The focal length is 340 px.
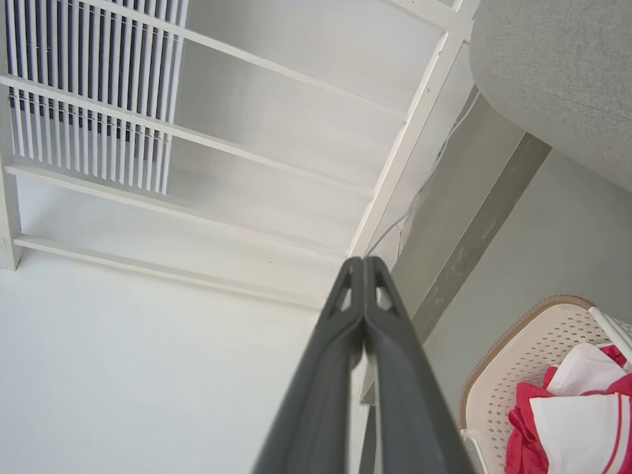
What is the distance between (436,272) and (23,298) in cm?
104.5

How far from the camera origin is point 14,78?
70.7 cm

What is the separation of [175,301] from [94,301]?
7.83 inches

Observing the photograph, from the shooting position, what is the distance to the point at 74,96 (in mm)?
731

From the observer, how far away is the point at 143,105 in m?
0.761

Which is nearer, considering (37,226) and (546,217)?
(546,217)

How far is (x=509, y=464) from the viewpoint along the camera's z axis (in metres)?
0.441

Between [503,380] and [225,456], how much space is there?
770mm

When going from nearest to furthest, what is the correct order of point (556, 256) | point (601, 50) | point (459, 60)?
point (601, 50) < point (556, 256) < point (459, 60)

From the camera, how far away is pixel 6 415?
83.8 centimetres

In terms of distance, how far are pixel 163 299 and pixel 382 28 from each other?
930 millimetres

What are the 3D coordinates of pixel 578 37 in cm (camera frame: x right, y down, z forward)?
(18.3, -14.1, 21.2)

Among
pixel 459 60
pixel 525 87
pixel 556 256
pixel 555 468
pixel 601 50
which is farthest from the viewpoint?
pixel 459 60

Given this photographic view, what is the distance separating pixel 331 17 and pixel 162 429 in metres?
1.136

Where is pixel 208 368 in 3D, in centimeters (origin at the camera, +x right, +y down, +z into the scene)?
(-28.8, 35.9, 95.8)

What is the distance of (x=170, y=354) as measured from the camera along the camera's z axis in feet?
3.109

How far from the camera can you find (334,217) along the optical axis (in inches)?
44.10

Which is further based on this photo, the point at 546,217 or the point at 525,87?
the point at 546,217

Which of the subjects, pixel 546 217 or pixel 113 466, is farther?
pixel 113 466

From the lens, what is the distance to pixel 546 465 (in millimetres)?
414

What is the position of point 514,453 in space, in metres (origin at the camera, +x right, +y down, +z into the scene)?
(0.283, 0.310, 0.445)

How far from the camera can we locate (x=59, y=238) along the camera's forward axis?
3.120ft

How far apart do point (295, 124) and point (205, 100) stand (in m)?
0.248
